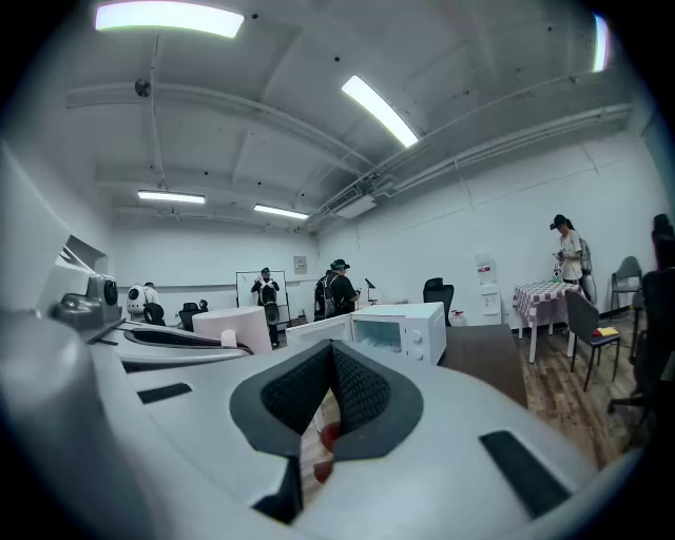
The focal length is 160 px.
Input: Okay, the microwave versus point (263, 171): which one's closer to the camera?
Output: The microwave
